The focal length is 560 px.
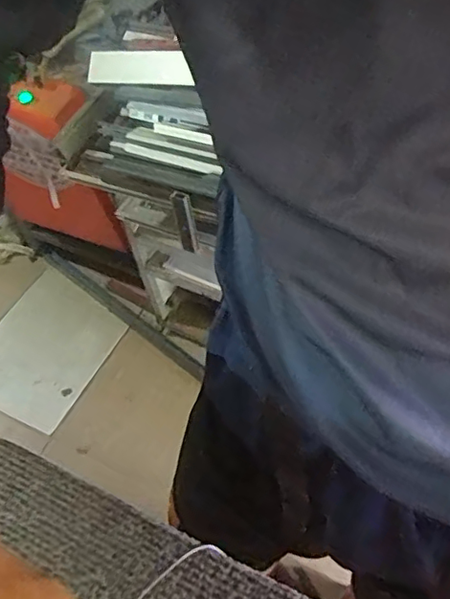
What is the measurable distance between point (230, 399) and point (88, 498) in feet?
0.540

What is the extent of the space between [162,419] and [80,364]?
11.35 inches

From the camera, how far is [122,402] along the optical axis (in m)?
1.579

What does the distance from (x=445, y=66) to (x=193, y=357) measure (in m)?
1.521

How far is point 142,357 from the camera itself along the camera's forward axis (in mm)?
1663

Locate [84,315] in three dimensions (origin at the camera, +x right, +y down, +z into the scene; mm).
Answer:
(-429, 41, 1708)

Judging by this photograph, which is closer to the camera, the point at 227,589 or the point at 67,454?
the point at 227,589

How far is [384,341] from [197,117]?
82.6 centimetres

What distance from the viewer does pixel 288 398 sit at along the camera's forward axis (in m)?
0.341

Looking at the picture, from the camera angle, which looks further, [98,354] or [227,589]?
[98,354]

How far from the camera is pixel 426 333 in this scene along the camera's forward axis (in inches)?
9.60

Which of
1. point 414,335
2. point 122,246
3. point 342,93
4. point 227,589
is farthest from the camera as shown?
point 122,246

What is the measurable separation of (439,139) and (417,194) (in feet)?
0.080

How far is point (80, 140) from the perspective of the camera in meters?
1.116

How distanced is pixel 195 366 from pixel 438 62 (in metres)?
1.515

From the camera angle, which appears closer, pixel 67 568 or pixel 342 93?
pixel 342 93

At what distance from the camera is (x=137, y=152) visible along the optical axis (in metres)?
1.013

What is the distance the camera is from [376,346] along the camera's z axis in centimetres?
26.3

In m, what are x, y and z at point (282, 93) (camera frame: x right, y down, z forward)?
(0.023, -0.082, 0.214)

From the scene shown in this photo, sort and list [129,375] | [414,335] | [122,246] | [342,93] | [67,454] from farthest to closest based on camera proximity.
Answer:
[122,246], [129,375], [67,454], [414,335], [342,93]

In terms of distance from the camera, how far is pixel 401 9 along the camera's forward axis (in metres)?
0.169

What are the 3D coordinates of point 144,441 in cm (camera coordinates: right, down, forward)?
(-21.6, 36.7, 152.6)

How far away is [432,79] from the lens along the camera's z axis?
181 mm
